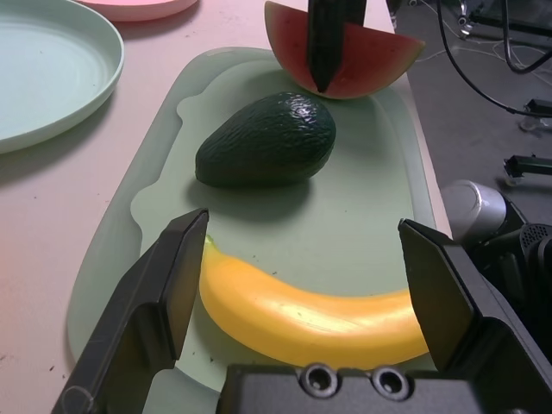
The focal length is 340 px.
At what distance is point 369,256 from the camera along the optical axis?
0.228 meters

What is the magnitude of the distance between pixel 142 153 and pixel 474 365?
237 millimetres

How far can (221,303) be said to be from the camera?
0.569 feet

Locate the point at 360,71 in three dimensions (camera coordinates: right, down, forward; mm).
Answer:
(70, -115, 282)

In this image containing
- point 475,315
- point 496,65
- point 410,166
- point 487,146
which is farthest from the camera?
point 496,65

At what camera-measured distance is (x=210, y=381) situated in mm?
170

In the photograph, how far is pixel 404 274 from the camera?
0.732 feet

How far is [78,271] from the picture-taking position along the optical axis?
194 mm

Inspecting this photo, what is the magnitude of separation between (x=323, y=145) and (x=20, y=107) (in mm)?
225

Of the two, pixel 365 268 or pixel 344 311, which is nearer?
pixel 344 311

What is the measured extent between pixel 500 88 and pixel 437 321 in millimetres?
2388

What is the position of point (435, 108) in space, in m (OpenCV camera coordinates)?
(0.851, -0.539, 1.807)

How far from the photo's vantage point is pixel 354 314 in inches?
7.04

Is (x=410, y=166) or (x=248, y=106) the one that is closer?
(x=248, y=106)

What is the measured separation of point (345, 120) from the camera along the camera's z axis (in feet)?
1.015

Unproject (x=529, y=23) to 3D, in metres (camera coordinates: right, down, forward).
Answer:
(1.792, -1.316, 2.409)

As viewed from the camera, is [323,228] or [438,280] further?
[323,228]

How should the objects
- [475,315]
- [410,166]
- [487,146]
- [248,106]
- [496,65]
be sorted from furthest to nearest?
[496,65]
[487,146]
[410,166]
[248,106]
[475,315]

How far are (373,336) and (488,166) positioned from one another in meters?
1.709

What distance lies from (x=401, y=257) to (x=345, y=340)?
0.087 m

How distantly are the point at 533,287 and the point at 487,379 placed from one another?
0.995 ft

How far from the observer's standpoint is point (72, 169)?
234 mm

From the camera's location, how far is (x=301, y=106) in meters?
0.212
